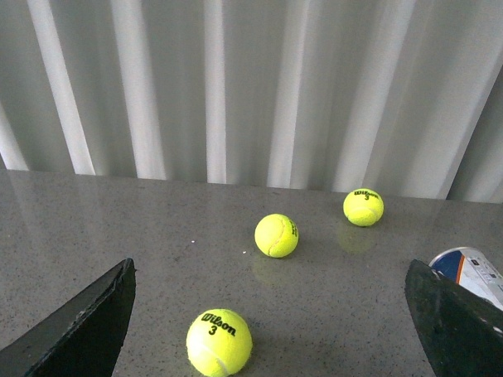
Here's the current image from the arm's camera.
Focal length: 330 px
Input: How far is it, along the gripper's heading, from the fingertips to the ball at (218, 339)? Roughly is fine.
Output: 14 cm
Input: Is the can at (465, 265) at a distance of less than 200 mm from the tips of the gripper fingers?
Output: No
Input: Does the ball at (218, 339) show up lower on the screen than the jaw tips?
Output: Yes
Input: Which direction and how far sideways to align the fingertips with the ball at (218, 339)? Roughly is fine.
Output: Left: 3 cm
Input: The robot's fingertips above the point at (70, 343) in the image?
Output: Yes
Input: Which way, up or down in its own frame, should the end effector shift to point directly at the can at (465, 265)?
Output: Down
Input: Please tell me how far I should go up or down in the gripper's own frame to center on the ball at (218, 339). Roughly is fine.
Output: Down: 21 cm
